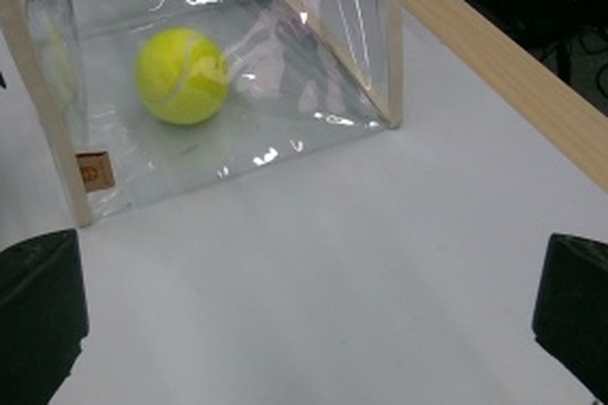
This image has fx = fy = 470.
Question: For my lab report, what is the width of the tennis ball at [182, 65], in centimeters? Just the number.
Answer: 6.0

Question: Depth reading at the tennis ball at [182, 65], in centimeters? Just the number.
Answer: 30.5

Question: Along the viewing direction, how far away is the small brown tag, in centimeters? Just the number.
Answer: 26.5

